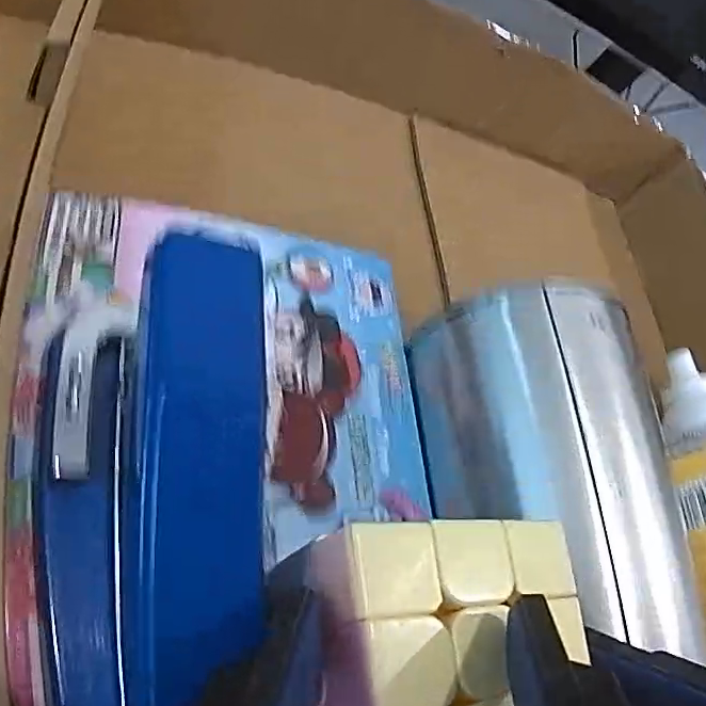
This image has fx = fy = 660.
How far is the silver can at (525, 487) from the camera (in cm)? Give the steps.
True size ≈ 7.7 cm
Edges: (435, 504), (665, 461)
Size in pixels = sqrt((665 - 435)^2 + (504 - 461)^2) = 234 px
Depth = focal length * true size / size in pixels = 660 * 7.7 / 234 = 21.7 cm
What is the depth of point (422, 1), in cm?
28.5
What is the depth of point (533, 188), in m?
0.39
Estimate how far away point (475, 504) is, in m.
0.20
